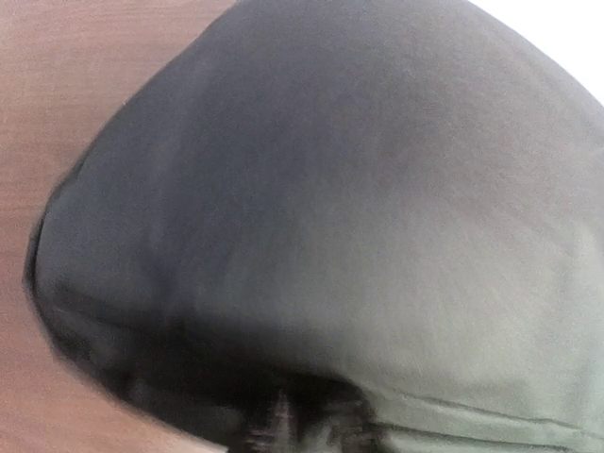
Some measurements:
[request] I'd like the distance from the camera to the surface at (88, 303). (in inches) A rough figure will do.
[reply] 5 in
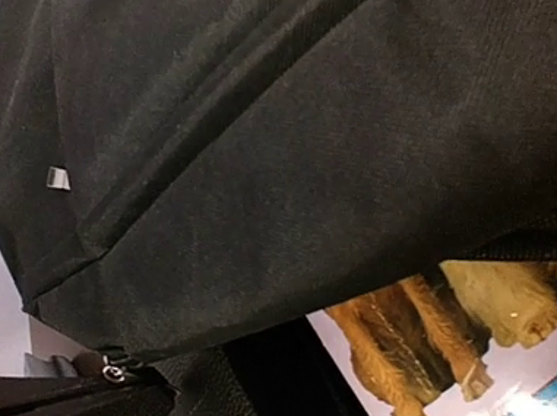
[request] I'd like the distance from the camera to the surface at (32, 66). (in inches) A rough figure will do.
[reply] 8 in
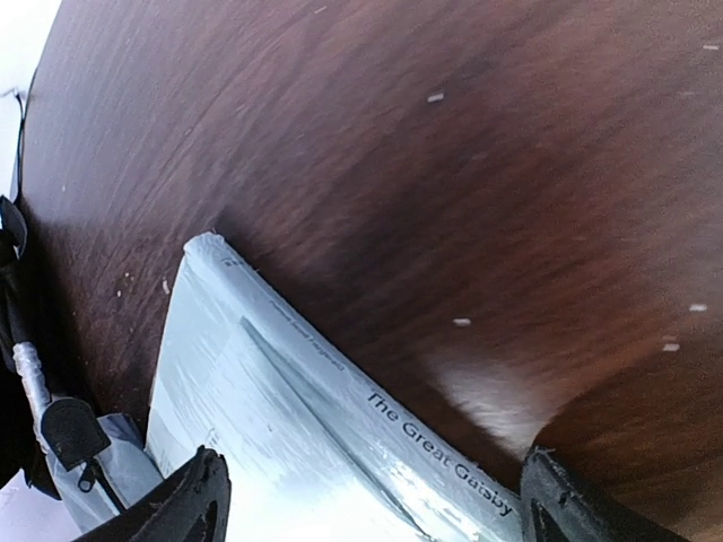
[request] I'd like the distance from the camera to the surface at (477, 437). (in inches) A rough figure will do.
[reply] 4 in
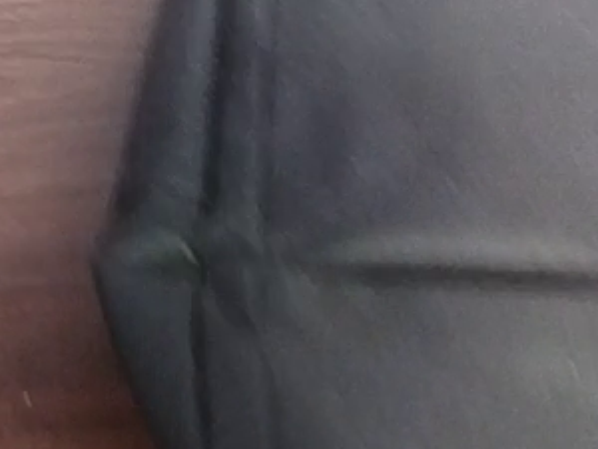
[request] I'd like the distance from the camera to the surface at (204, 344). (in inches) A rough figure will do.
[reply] 7 in
